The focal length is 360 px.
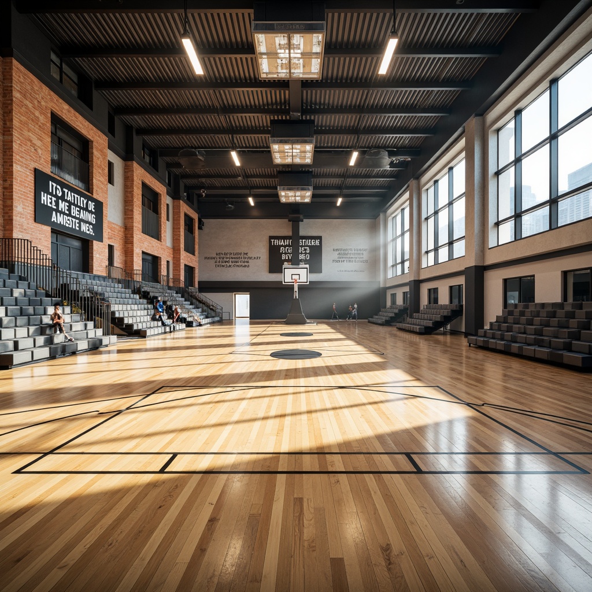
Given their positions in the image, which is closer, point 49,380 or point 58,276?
point 49,380

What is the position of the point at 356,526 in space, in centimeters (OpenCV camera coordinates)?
(32, 121, 190)

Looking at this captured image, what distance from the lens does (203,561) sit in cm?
162

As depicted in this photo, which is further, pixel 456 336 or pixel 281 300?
pixel 281 300

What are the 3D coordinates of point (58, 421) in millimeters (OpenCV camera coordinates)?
(-2319, 1223, 3523)

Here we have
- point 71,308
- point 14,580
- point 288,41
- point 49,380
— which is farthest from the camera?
point 71,308

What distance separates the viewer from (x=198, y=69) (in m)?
7.38

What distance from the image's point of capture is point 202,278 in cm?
2344

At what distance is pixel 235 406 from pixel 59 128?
11.2 metres

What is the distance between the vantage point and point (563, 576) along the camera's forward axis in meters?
1.55

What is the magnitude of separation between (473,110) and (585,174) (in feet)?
14.3

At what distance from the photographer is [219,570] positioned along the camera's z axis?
1.57m

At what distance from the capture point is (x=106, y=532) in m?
1.84

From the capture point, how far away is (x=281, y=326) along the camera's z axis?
17297 millimetres

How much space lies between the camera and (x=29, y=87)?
29.7 feet

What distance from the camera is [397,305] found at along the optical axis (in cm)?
2009

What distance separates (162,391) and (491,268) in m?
10.1

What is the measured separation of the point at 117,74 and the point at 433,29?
8747 mm

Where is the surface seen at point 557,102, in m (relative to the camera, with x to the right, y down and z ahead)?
(6.16, -4.56, 8.51)

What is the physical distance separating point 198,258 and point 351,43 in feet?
54.4

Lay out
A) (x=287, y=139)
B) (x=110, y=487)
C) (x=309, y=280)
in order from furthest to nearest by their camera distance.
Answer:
(x=309, y=280)
(x=287, y=139)
(x=110, y=487)

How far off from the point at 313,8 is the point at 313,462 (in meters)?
8.28

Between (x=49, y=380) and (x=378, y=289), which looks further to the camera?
(x=378, y=289)
